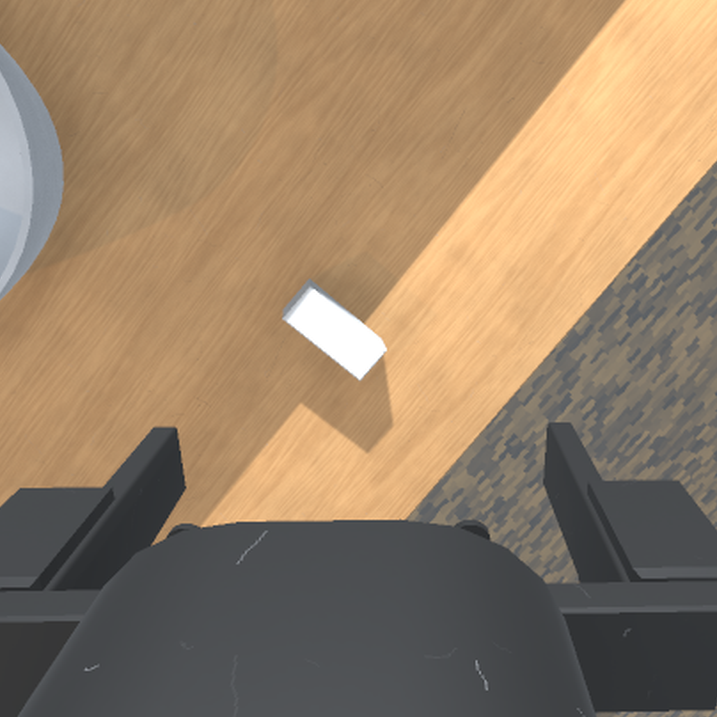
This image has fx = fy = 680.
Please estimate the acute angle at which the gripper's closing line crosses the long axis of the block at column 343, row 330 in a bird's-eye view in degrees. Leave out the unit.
43
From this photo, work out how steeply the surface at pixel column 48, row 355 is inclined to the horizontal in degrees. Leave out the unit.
0
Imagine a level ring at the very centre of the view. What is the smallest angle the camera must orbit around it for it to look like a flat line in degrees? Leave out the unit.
74
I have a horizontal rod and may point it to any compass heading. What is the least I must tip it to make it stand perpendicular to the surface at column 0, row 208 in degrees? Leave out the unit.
90
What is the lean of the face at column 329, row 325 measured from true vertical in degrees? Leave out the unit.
90
